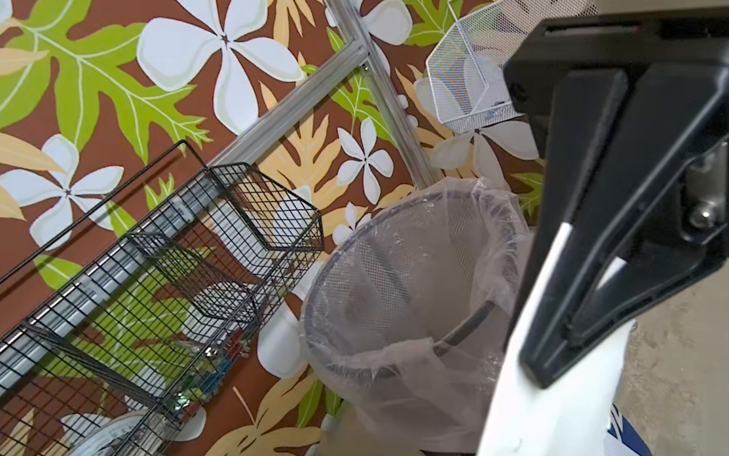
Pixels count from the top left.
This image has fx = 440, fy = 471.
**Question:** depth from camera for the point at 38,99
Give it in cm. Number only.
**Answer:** 50.1

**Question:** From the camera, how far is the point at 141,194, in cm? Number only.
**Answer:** 56.4

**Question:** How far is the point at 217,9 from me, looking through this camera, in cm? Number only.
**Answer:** 63.5

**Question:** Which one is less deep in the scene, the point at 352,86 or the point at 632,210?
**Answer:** point at 632,210

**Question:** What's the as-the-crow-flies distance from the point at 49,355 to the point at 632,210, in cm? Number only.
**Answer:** 55.9

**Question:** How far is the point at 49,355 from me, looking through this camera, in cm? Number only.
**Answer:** 50.1

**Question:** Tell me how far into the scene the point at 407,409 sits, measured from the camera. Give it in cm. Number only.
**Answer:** 37.8

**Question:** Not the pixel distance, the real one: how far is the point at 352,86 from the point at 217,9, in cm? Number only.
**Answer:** 24.4

